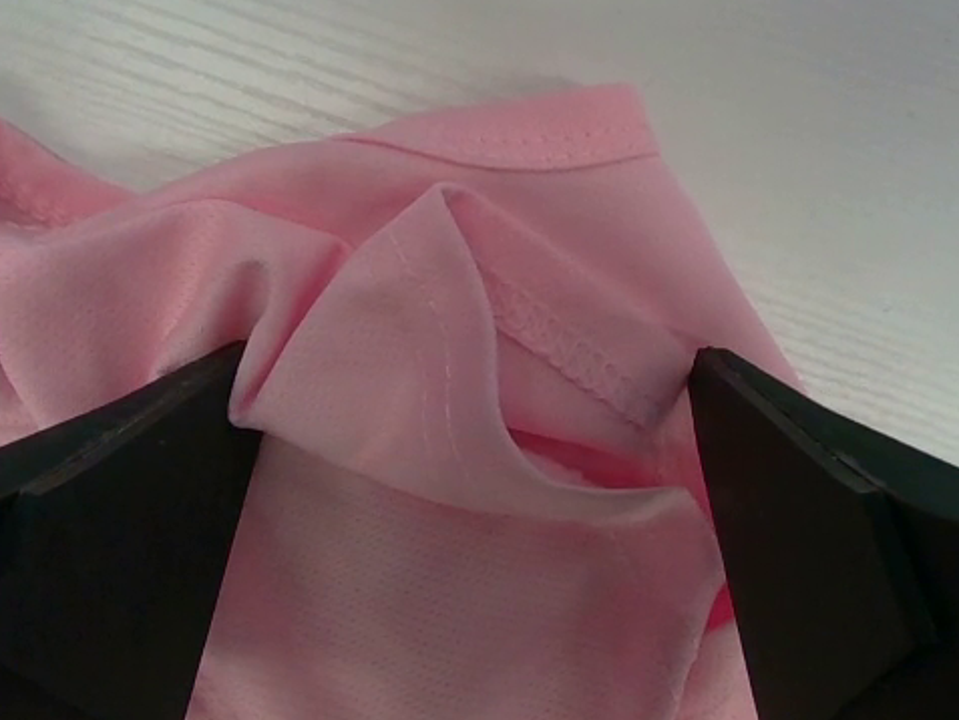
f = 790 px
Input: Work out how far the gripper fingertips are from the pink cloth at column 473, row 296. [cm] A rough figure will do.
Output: 2 centimeters
